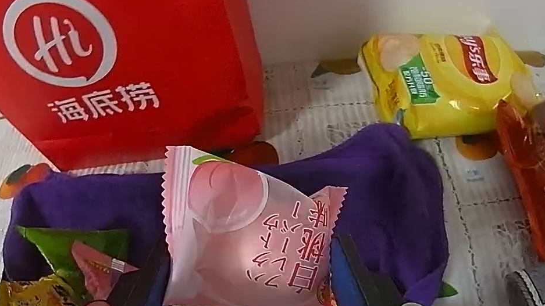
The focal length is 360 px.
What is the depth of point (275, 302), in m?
0.107
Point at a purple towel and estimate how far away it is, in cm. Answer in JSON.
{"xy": [392, 207], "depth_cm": 23.4}
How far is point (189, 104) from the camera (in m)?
0.261
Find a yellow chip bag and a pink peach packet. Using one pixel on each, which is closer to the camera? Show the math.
Yellow chip bag: pixel (437, 84), depth ≈ 26.4 cm
Pink peach packet: pixel (249, 241), depth ≈ 10.5 cm
Depths: 10.5 < 26.4
Answer: pink peach packet
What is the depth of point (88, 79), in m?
0.231
